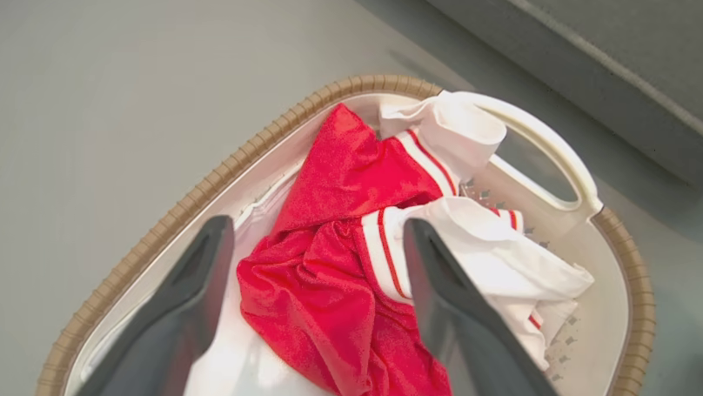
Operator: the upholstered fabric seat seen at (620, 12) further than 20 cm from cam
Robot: yes
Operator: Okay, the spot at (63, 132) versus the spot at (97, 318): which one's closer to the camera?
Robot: spot at (97, 318)
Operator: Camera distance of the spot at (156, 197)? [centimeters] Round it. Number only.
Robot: 35
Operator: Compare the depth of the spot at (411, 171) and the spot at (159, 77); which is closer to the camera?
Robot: spot at (411, 171)
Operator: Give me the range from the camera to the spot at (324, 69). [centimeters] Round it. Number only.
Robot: 45
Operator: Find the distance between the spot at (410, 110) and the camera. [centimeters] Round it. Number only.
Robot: 26
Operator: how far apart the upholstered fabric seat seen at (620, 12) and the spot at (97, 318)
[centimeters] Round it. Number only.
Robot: 37
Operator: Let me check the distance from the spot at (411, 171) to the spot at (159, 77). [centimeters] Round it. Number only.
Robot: 29
